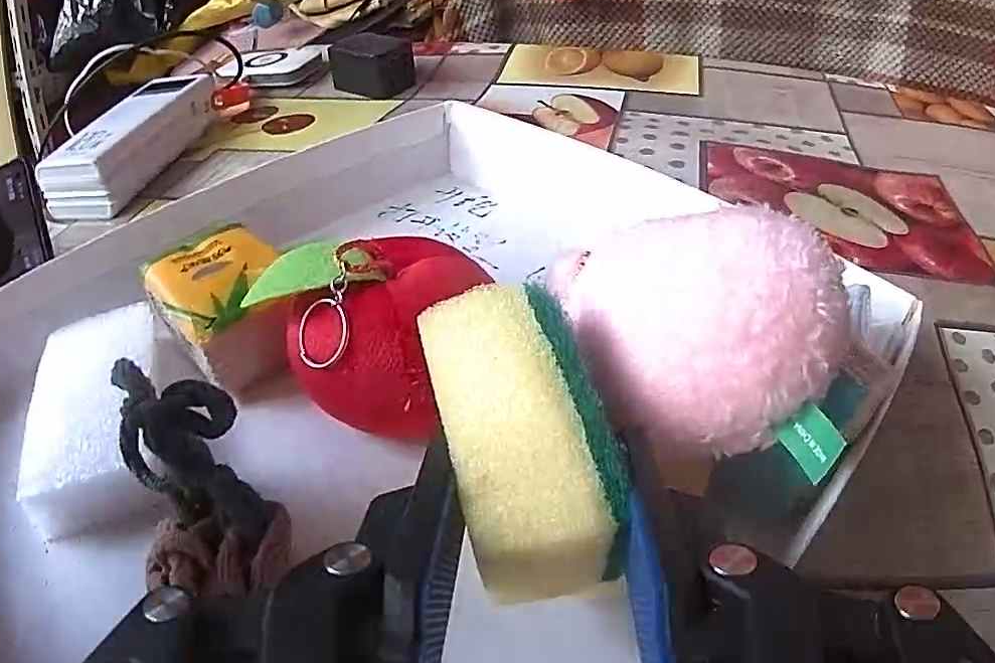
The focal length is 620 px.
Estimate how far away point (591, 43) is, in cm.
63.7
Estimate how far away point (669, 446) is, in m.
0.117
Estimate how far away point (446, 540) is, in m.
0.088
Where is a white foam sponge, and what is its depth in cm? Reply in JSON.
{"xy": [74, 483], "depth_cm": 13.7}
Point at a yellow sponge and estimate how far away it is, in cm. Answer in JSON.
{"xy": [538, 515], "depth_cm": 9.7}
